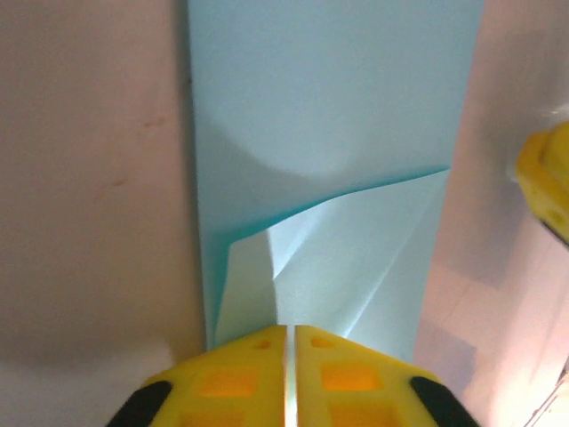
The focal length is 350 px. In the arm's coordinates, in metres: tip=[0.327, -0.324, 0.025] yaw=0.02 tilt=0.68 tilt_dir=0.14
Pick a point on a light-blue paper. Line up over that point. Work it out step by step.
Light-blue paper: at (329, 101)
Going straight down, the gripper lands at: (279, 333)
Error right in the image ≈ 0.015 m
Error up in the image ≈ 0.061 m
Image right, in the arm's axes = (cos(yaw), sin(yaw)) = (cos(0.02), sin(0.02)) = (1.000, 0.020)
Image up, in the arm's axes = (-sin(yaw), cos(yaw)) = (-0.020, 1.000)
Move = error right × image right + error up × image up = 0.015 × (1.000, 0.020) + 0.061 × (-0.020, 1.000) = (0.014, 0.061) m
Goal = tip + move = (0.327, -0.324) + (0.014, 0.061) = (0.341, -0.263) m
Distance to move = √(0.014² + 0.061²) = 0.063 m
Already lined up (within 0.02 m)? 0.063 ≥ 0.02, so no
